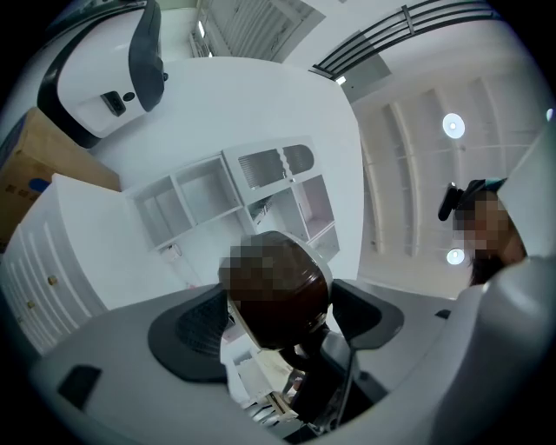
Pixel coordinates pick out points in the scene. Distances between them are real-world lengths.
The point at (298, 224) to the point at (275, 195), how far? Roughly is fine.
26 centimeters
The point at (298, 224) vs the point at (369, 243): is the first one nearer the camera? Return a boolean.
true
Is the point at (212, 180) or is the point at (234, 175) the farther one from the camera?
the point at (212, 180)
